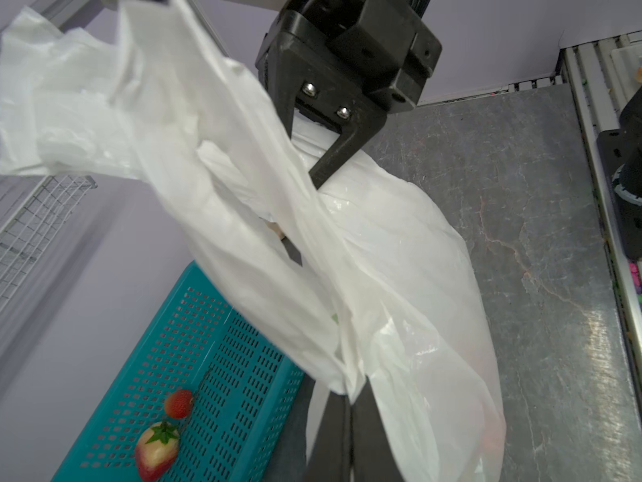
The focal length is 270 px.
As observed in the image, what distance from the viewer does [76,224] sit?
48.3cm

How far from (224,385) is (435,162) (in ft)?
1.689

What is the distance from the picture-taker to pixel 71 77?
0.093 m

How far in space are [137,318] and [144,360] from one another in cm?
14.7

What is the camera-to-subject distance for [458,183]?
444 mm

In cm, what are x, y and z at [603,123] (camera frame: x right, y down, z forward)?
(44.4, -17.3, 38.1)

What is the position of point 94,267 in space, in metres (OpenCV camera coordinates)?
(-0.383, 0.042, 0.504)

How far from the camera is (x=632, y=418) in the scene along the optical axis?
0.792ft

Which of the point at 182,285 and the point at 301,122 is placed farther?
the point at 182,285

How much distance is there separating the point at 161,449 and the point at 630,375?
591 millimetres

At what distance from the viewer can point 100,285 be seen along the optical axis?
0.509 m

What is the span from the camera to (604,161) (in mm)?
349

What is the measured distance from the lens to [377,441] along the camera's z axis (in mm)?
65

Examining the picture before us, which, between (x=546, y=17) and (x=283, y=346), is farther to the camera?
(x=546, y=17)

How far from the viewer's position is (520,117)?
0.448 meters

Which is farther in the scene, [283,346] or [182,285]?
[182,285]

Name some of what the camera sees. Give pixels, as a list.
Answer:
- plastic bag (415, 300)
